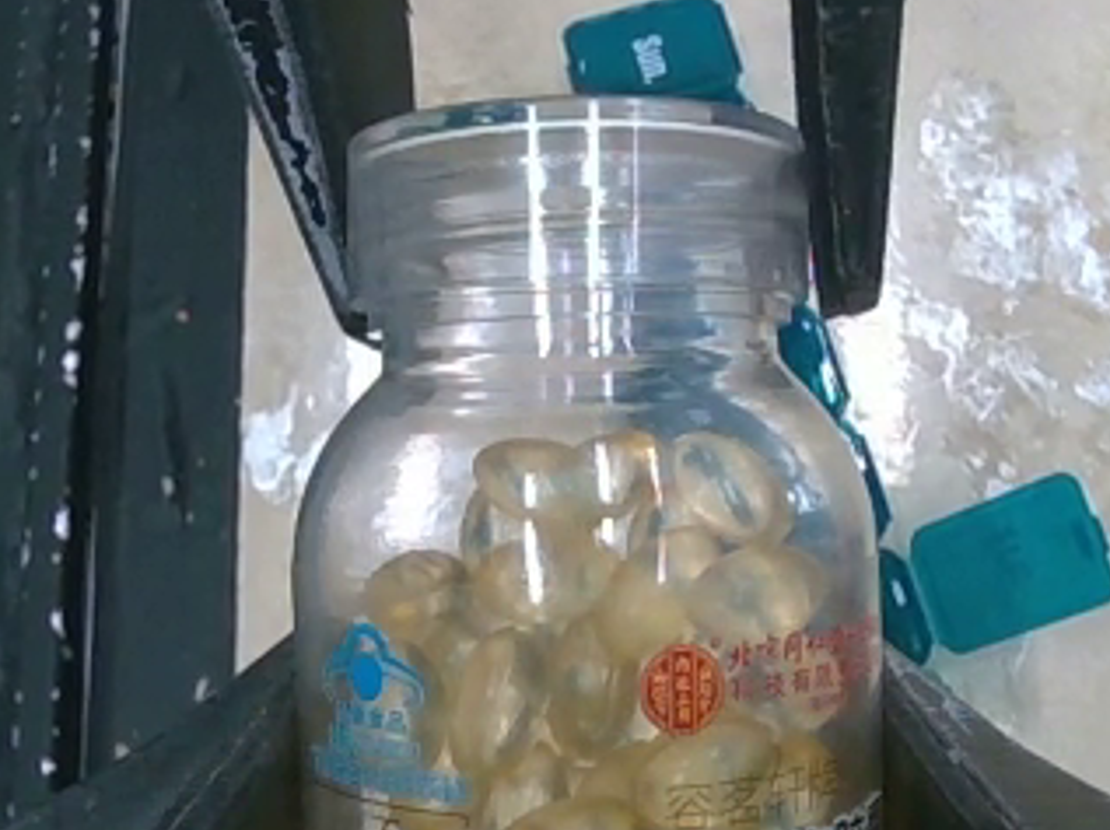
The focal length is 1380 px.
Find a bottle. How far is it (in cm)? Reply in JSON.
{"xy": [590, 572], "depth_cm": 10.1}
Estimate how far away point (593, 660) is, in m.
0.099
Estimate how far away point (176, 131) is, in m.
0.362
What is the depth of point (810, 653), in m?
0.105
